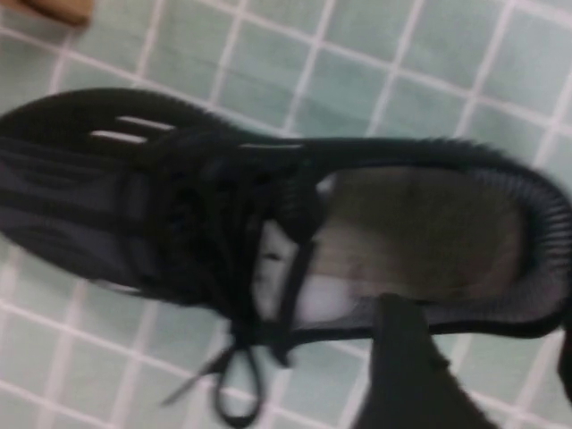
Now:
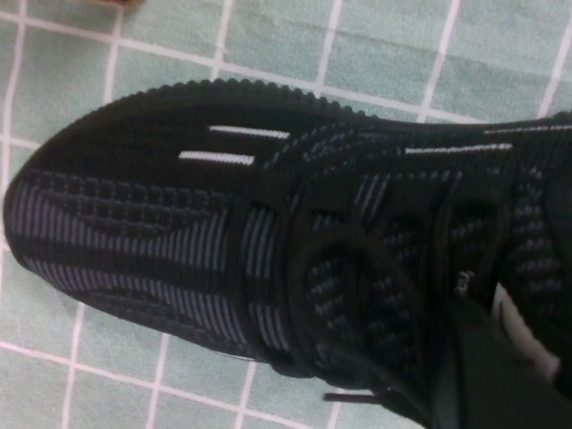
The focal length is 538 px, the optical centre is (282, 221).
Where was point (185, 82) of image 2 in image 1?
[110, 88]
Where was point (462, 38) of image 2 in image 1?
[313, 85]
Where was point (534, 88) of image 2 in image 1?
[359, 125]
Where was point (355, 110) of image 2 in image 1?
[236, 126]
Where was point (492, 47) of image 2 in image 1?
[332, 94]
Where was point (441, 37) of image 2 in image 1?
[298, 83]
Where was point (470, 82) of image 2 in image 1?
[317, 117]
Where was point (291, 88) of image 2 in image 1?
[191, 105]
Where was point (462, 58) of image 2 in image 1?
[312, 100]
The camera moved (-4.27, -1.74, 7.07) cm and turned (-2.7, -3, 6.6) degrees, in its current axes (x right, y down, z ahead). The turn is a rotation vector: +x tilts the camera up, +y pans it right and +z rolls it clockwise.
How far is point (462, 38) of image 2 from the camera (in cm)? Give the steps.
In image 1: (313, 85)
Lens distortion: small
With the camera's turn undone = (313, 85) rotated by (2.7, 3, -6.6) degrees = (324, 53)
Disparity in x = 324 - 462 = -138 px
Pixels from centre = 324 - 282 = 42 px
Depth = (focal length * move right - pixels from centre * move ahead) / disparity = (538 * (-4.27) - 42 * 7.07) / (-138) = (-2297.26 - 296.94) / (-138) = -2594.2 / (-138) = 18.8 cm
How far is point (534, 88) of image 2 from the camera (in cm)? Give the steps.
In image 1: (359, 125)
Lens distortion: small
With the camera's turn undone = (359, 125) rotated by (2.7, 3, -6.6) degrees = (376, 88)
Disparity in x = 376 - 534 = -158 px
Pixels from centre = 376 - 282 = 94 px
Depth = (focal length * move right - pixels from centre * move ahead) / disparity = (538 * (-4.27) - 94 * 7.07) / (-158) = (-2297.26 - 664.58) / (-158) = -2961.84 / (-158) = 18.7 cm
